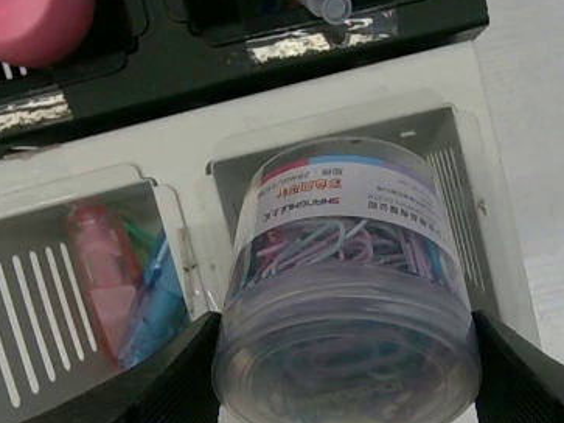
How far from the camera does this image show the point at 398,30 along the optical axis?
176mm

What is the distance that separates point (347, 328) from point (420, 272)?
0.77 inches

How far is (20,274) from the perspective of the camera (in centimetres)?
24.1

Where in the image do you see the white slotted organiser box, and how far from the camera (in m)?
[16, 307], 0.232 m

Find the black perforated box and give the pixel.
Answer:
(235, 56)

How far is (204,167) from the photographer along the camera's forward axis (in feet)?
0.608

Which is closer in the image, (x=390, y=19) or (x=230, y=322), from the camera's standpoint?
(x=230, y=322)

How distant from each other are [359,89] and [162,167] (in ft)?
0.205

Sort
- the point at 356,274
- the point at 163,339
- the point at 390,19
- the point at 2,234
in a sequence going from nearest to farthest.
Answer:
the point at 356,274, the point at 390,19, the point at 2,234, the point at 163,339

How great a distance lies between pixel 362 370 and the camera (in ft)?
0.390

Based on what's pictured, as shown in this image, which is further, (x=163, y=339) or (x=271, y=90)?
(x=163, y=339)

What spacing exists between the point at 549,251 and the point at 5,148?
0.811 feet

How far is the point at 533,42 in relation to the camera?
0.294 metres

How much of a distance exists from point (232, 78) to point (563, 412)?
134mm

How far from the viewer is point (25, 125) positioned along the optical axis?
0.191m

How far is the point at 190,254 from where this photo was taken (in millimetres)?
187

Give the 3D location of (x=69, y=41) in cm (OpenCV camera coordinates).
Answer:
(-6.1, -4.9, 18.8)

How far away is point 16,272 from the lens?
0.239 m

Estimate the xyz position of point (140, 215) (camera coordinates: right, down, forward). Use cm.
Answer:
(-5.8, 0.2, 26.1)
